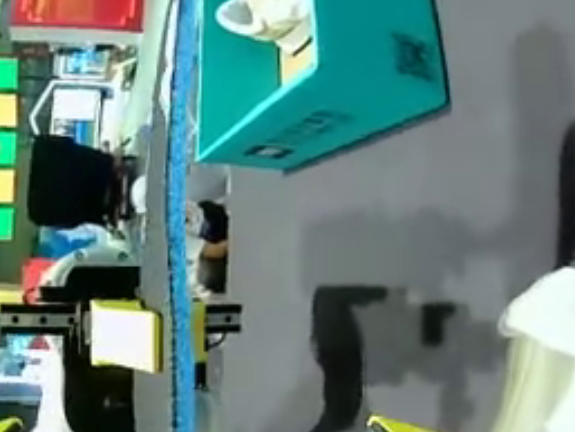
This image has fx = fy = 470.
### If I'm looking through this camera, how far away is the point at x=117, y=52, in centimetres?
731.5 centimetres

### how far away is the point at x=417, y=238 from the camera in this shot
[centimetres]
45.1 centimetres

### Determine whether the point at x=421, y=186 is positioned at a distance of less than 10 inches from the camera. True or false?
false

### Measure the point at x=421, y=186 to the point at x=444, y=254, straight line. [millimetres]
72 millimetres

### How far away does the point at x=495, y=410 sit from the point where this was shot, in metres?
0.332 metres

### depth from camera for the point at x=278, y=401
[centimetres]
70.2 centimetres

